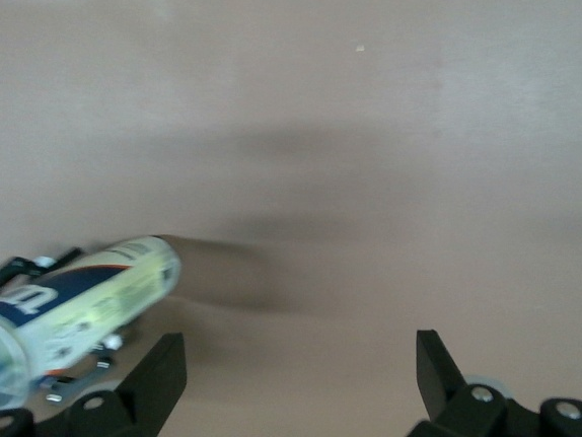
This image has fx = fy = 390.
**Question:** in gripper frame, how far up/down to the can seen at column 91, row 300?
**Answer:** down: 4.6 centimetres

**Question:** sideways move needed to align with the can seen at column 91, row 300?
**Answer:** left: 18.4 centimetres

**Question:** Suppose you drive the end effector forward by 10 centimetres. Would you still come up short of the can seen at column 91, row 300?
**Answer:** yes

